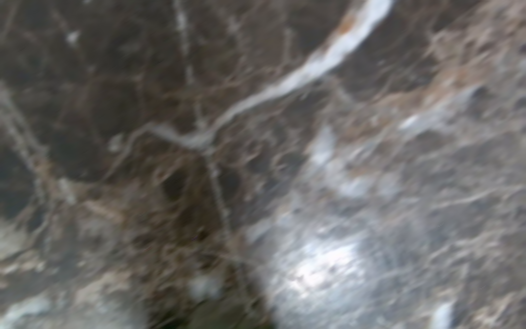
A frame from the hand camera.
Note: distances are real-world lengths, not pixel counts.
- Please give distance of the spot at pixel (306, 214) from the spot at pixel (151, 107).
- 4.5 cm
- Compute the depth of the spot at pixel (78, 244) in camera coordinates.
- 8.6 cm
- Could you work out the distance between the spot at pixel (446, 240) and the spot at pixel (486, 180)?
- 1.7 cm
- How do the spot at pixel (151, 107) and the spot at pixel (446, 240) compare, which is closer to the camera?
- The spot at pixel (151, 107)
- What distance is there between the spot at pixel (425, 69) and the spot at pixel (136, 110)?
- 6.7 cm
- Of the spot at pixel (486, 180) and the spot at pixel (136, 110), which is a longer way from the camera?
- The spot at pixel (486, 180)
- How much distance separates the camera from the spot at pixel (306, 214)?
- 9.6 cm
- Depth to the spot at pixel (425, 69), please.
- 9.3 cm
